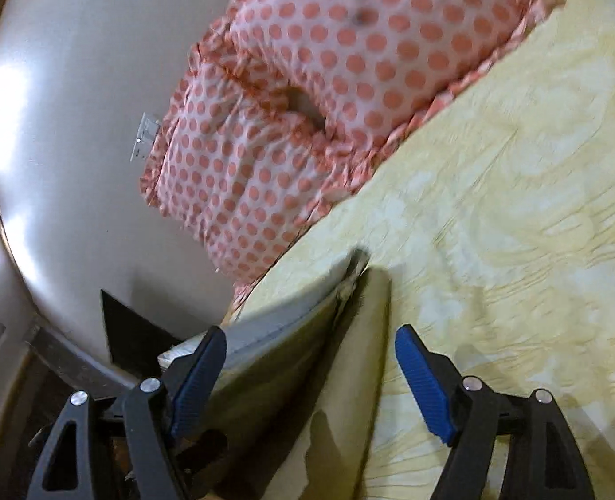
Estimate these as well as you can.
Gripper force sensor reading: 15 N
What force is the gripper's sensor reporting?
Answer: The gripper's force sensor is reporting 15 N.
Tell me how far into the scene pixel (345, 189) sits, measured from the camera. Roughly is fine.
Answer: 15 inches
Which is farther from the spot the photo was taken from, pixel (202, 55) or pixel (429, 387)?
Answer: Pixel (202, 55)
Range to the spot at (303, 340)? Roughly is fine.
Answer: 7 inches
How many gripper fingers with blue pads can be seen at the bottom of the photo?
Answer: There are two gripper fingers with blue pads.
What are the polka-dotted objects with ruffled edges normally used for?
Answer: Resting your head on
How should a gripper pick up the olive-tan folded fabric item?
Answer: Pinch a raised fold of the fabric gently and lift it slowly so it doesn't snag or slip.
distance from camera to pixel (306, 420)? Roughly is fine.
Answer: 6 inches
